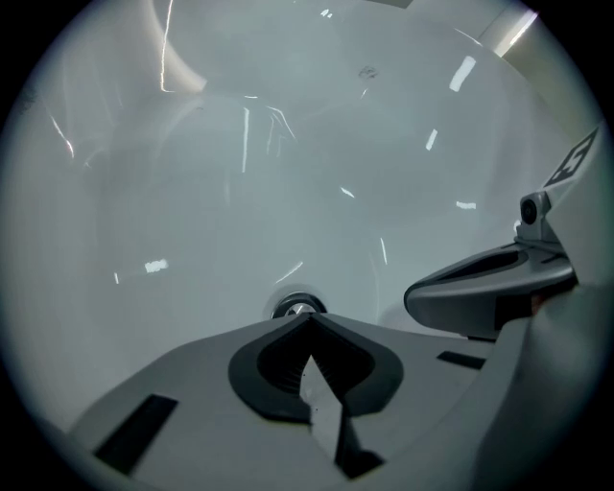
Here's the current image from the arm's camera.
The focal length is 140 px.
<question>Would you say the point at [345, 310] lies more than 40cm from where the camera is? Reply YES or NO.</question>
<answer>NO</answer>
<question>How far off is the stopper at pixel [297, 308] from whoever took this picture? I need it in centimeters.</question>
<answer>15.2cm</answer>
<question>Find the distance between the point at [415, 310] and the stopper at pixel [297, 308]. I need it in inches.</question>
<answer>4.5in</answer>
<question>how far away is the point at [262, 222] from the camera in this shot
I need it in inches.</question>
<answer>6.9in</answer>
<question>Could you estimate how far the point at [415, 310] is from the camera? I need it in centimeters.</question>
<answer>8.0cm</answer>
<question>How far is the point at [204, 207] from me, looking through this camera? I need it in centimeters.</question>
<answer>15.3cm</answer>
